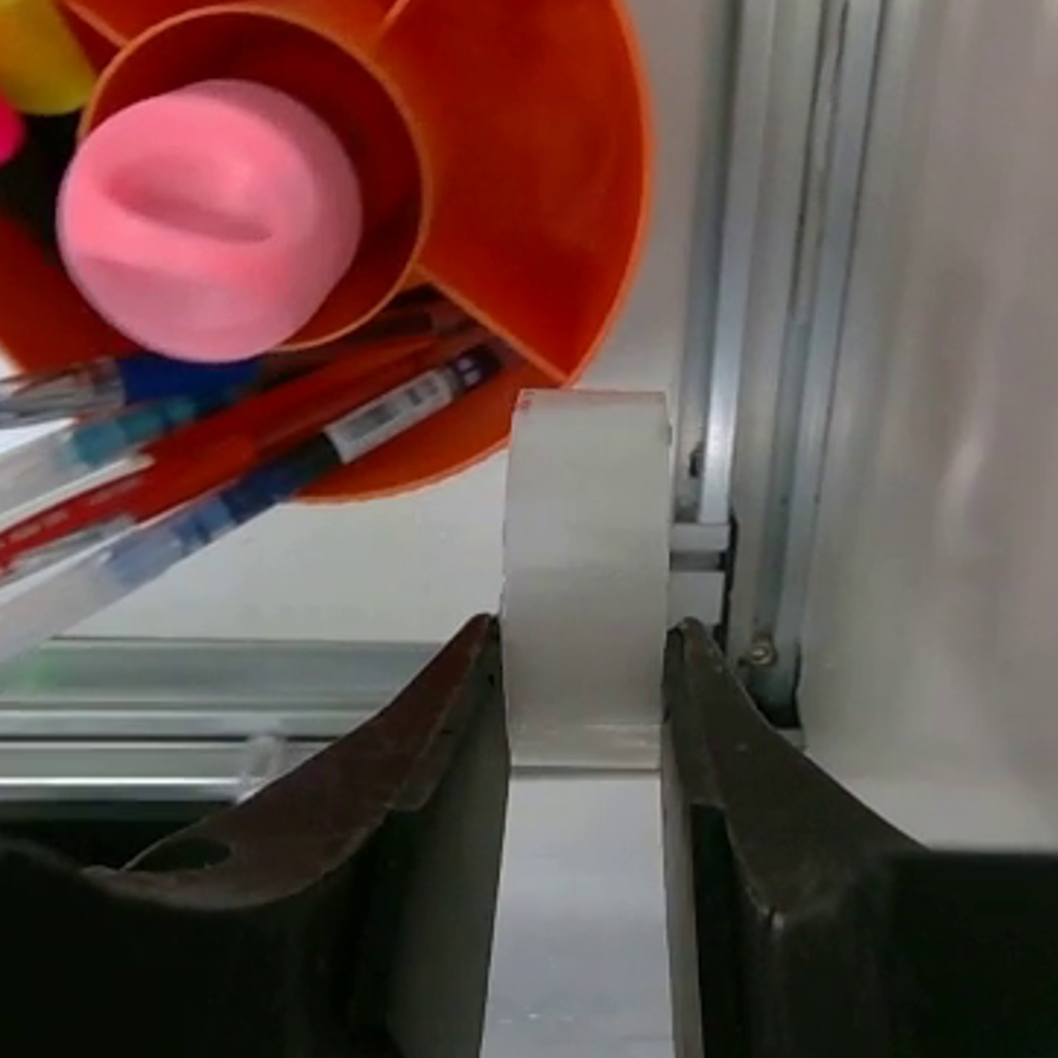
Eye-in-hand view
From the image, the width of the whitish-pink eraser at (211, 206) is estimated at 4.6 centimetres.
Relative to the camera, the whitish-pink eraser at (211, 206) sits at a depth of 16.9 centimetres.
